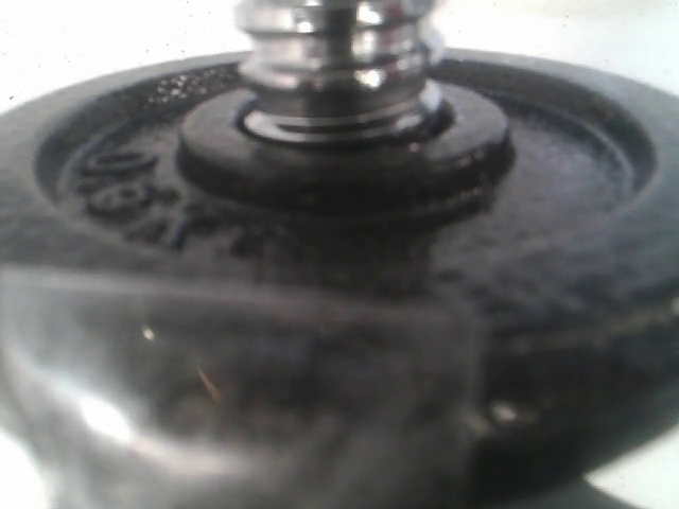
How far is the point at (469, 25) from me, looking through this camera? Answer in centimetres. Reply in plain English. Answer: Approximately 24.6 cm.
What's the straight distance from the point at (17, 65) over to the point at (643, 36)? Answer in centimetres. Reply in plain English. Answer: Straight line: 30.0 cm.
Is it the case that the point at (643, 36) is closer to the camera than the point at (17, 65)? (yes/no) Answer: yes
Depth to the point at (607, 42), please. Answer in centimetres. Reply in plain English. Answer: Approximately 23.2 cm.
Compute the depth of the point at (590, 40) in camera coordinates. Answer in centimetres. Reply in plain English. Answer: 23.3 cm or so.
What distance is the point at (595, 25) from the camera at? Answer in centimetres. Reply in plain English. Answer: It's 23.4 cm away.
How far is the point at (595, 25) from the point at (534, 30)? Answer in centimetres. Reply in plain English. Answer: Approximately 2.6 cm.
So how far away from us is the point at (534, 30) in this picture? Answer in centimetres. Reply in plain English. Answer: Roughly 24.0 cm.
